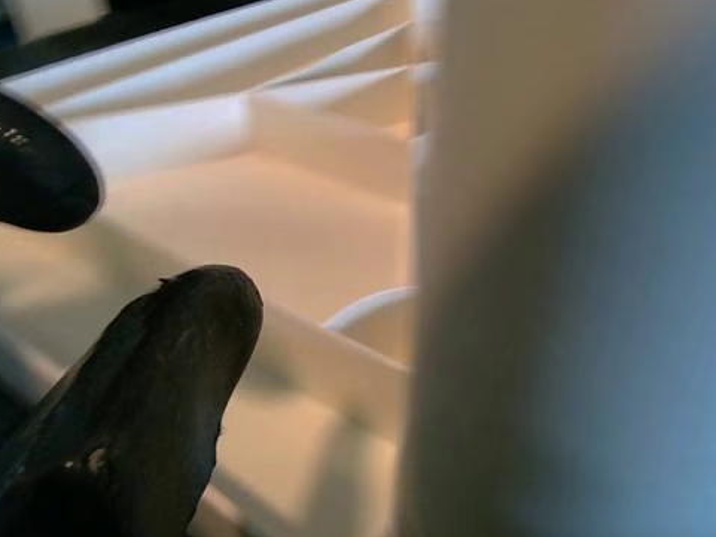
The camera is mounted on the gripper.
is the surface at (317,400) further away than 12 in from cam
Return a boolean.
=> false
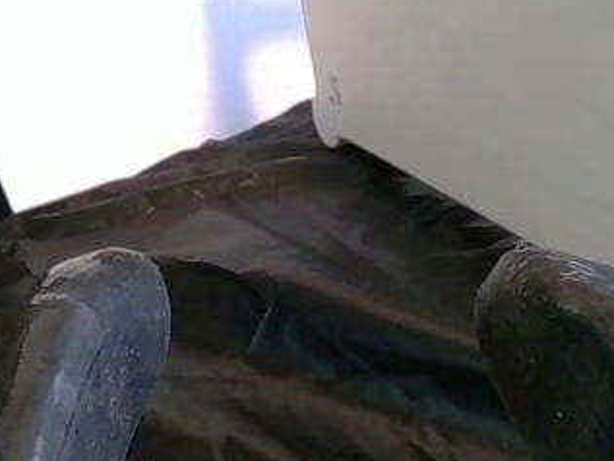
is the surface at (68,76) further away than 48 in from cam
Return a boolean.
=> false
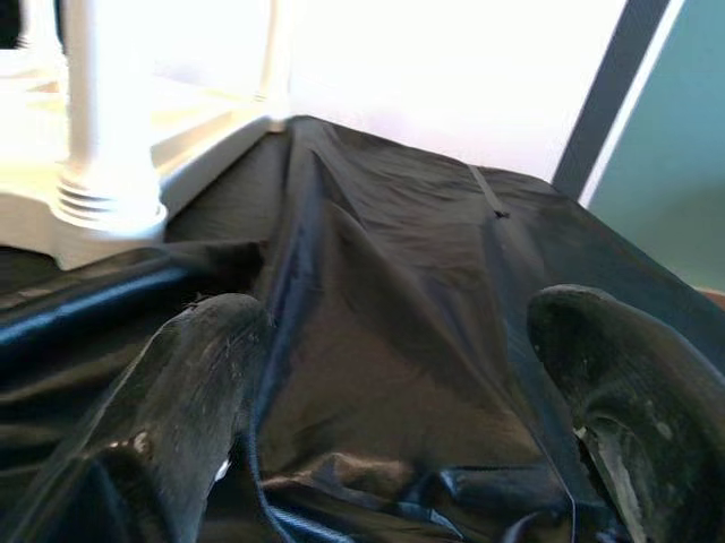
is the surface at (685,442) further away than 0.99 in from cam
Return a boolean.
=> true
